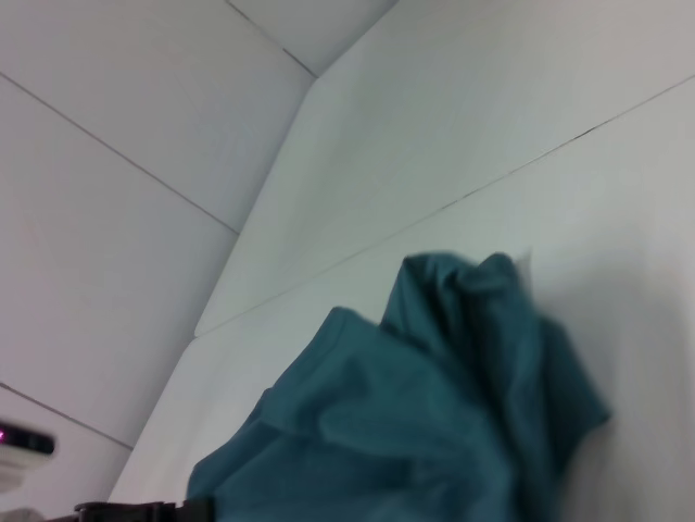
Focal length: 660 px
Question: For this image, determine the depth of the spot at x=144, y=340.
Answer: 99.3 centimeters

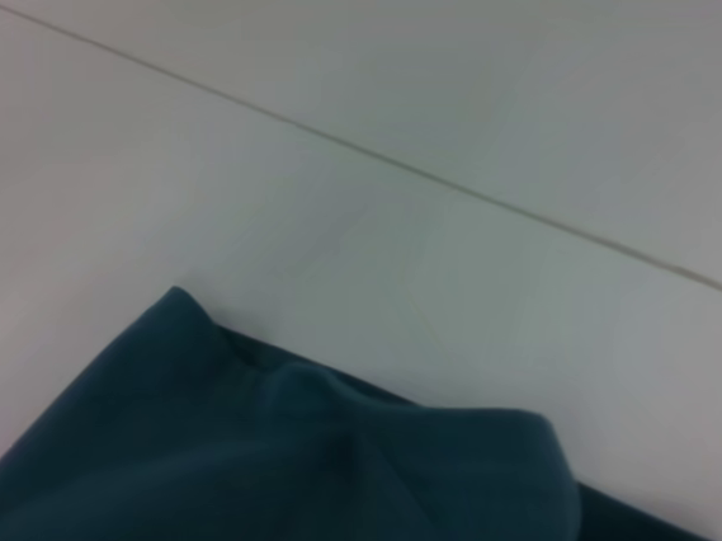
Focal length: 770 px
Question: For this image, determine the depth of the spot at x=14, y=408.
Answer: 31.9 centimeters

